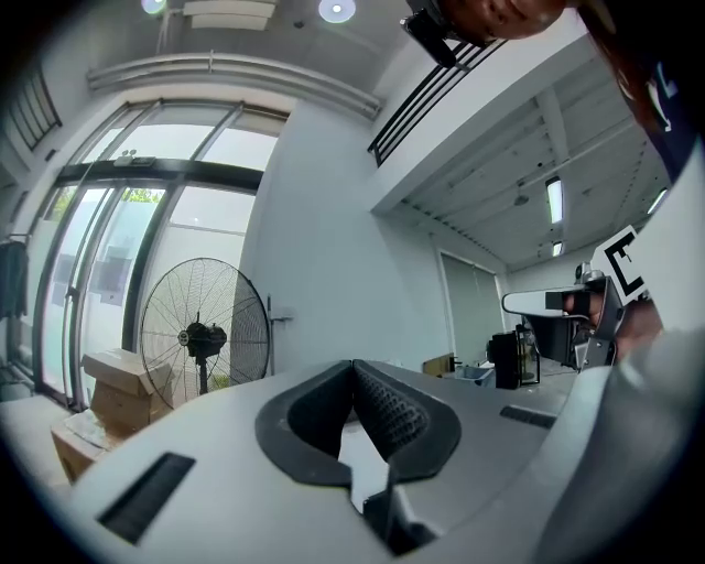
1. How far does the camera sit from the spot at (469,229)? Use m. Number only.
2.76
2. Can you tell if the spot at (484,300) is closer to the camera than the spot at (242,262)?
No.
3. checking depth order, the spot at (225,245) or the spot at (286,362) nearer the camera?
spot at (286,362)
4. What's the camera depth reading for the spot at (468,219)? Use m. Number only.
2.47
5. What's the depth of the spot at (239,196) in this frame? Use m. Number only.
1.51
